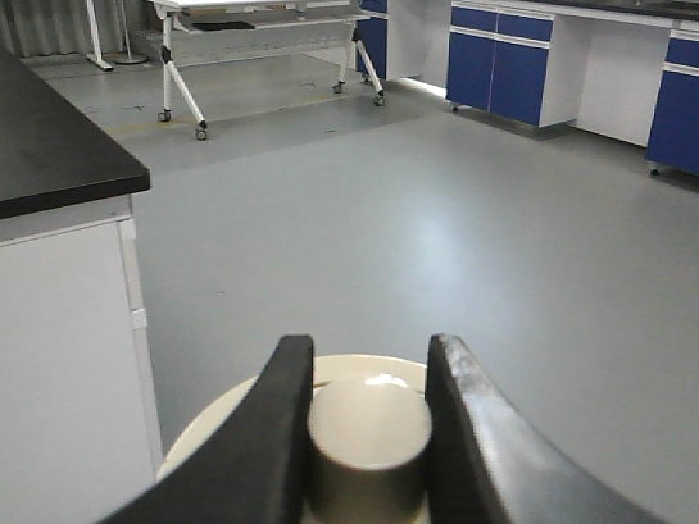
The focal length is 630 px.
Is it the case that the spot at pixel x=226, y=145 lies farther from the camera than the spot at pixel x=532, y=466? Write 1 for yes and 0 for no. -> 1
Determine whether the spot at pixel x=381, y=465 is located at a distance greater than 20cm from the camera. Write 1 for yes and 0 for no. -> 0
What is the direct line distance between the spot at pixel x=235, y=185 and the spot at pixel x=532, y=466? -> roughly 300.7cm
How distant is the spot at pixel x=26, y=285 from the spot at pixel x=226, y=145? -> roughly 262.6cm
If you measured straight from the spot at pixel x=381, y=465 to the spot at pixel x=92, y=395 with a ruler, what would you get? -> roughly 101.0cm
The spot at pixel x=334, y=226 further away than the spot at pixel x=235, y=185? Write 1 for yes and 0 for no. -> 0
